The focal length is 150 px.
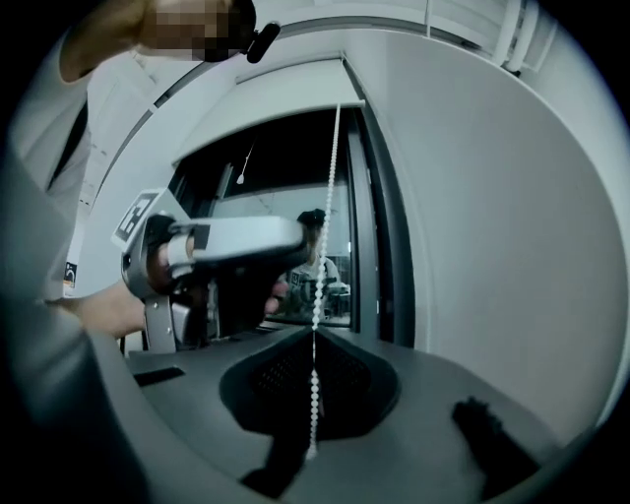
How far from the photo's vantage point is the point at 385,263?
24.2 cm

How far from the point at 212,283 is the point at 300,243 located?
101mm

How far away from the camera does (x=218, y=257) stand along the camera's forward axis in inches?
3.69

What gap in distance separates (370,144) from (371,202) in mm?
146

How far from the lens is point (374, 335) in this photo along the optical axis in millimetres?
230

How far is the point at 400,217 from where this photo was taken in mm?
231

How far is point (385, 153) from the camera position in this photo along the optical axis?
0.269 metres

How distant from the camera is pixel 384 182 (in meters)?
0.252

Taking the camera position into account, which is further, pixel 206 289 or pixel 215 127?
pixel 215 127

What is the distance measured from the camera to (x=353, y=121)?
0.361m

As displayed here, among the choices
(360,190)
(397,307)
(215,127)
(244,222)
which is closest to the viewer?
(244,222)

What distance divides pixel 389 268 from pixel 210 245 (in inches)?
9.40

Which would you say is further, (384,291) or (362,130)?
(362,130)

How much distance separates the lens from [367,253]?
264mm

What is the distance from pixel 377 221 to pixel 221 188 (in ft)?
2.467

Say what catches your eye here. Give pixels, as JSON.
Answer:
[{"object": "window", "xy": [286, 187]}, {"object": "chain", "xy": [331, 187]}, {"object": "pale covering", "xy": [271, 98]}]

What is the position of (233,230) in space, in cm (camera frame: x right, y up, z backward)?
(-5.9, 1.5, -9.8)

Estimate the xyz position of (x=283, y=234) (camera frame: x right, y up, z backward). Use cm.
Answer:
(-2.4, 1.2, -10.9)
